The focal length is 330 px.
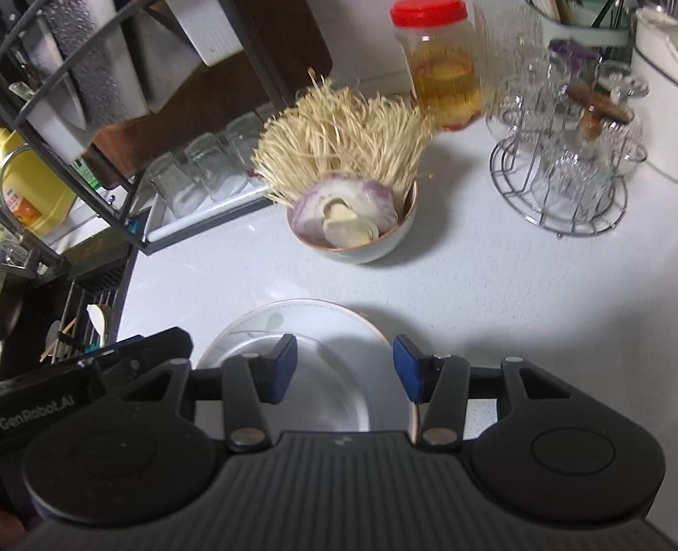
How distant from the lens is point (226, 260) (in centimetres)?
38.1

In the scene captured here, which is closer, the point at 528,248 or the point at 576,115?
the point at 576,115

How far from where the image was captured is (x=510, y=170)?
12.24 inches

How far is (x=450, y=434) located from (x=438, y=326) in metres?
0.220

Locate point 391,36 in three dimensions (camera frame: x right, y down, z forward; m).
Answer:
(0.070, -0.323, 0.355)

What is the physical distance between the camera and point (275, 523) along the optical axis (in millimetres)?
37

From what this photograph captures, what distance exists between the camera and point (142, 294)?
0.404m

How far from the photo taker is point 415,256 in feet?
1.006

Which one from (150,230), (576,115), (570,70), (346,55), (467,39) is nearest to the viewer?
(576,115)

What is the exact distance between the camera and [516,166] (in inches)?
12.33

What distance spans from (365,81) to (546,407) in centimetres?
47.8

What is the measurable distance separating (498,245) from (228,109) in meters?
0.351

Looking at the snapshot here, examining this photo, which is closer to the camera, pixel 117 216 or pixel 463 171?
pixel 463 171

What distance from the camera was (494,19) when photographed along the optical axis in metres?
0.272

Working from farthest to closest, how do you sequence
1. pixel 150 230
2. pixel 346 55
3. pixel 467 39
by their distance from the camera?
pixel 150 230 > pixel 346 55 > pixel 467 39

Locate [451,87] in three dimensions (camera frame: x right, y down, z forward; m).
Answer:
(0.137, -0.227, 0.335)

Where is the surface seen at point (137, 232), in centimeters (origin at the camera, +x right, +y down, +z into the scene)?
(-35.1, -7.2, 49.1)

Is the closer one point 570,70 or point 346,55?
point 570,70

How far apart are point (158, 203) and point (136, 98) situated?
0.787ft

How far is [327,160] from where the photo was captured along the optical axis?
0.268 m

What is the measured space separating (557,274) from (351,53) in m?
0.379

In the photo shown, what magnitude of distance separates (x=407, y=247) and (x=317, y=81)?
228 millimetres

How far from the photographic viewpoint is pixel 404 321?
279 millimetres
